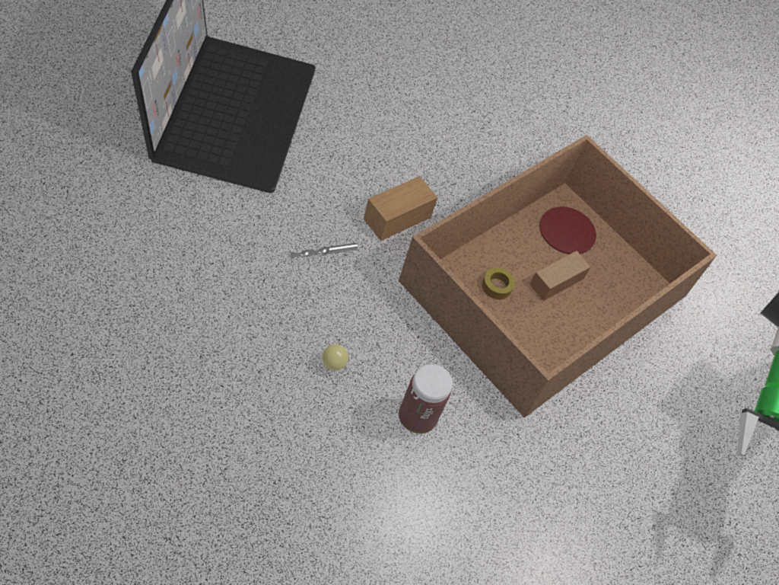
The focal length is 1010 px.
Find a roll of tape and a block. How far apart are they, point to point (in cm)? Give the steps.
Roll of tape: at (500, 276), depth ≈ 165.4 cm
Block: at (399, 208), depth ≈ 164.1 cm
Offset across the image ≈ 19.8 cm
Depth offset = 165.4 − 164.1 = 1.3 cm
Distance = √(offset across the image² + depth offset²) = √(19.8² + 1.3²) = 19.8 cm
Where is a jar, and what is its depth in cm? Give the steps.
Position in the image: (425, 398)
Opposite edges: (407, 390), (443, 407)
Span in the image = √((443 − 407)² + (407 − 390)²) = 40 px
True span ≈ 5.6 cm
Depth = focal length × true span / span in the image = 1010 × 5.6 / 40 = 141.4 cm
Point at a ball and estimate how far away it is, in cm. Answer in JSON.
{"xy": [335, 357], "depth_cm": 148.5}
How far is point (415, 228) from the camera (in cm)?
169.4
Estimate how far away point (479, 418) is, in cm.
151.4
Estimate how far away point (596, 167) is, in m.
1.724
